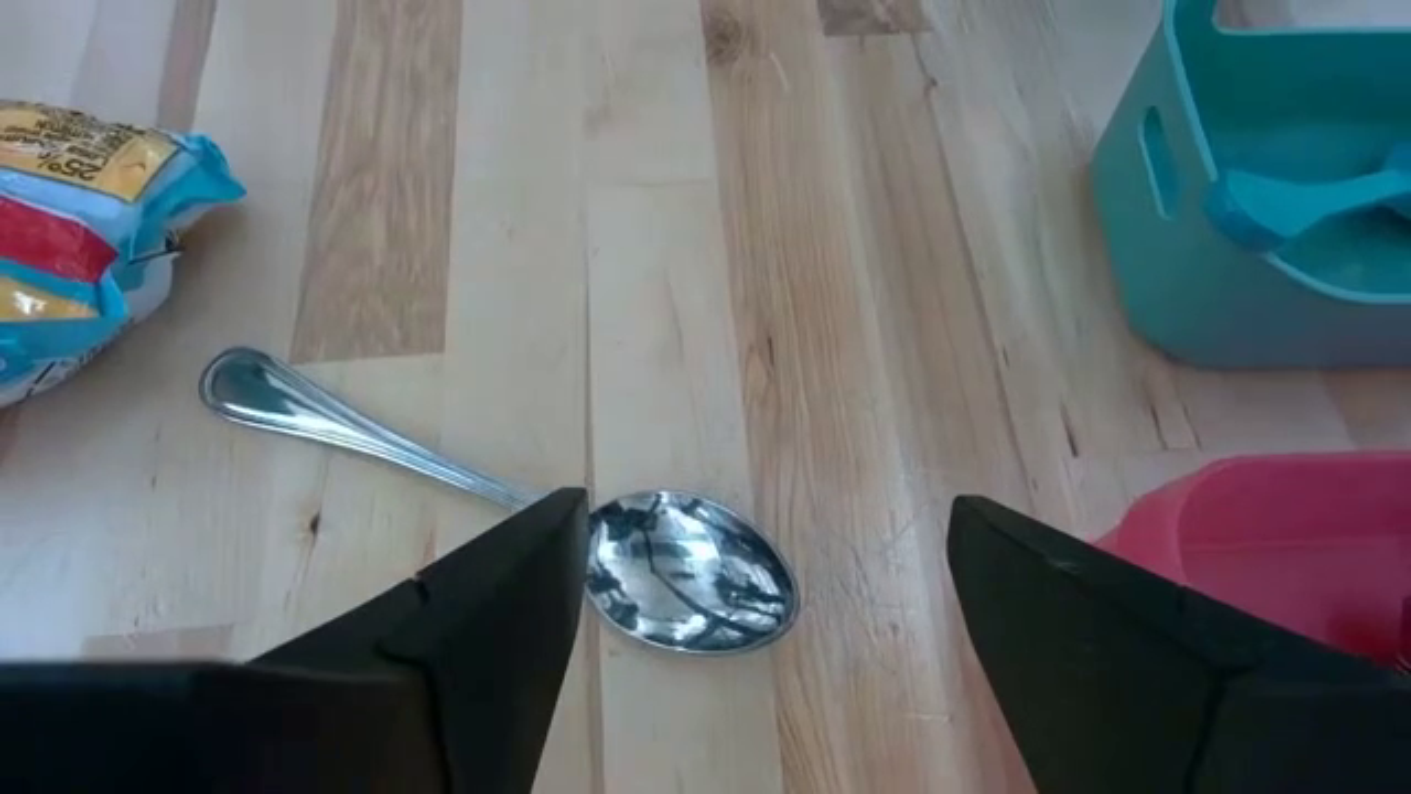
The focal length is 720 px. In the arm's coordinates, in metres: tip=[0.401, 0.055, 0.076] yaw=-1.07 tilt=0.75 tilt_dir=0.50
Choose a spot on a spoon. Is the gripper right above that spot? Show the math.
Spoon: pixel (664, 561)
Going straight down, the gripper lands at: (750, 584)
Error right in the picture ~ -0.022 m
Error up in the picture ~ 0.006 m
Picture right, in the arm's axes = (cos(yaw), sin(yaw)) = (cos(-1.07), sin(-1.07)) = (0.480, -0.877)
Picture up, in the arm's axes = (-sin(yaw), cos(yaw)) = (0.877, 0.480)
Move = error right * picture right + error up * picture up = -0.022 * (0.480, -0.877) + 0.006 * (0.877, 0.480) = (-0.005, 0.022) m
New position = tip + move = (0.401, 0.055) + (-0.005, 0.022) = (0.396, 0.077) m
Distance to move = sqrt((-0.005)**2 + 0.022**2) = 0.023 m
Lined up (within 0.02 m)? 0.023 >= 0.02, so no
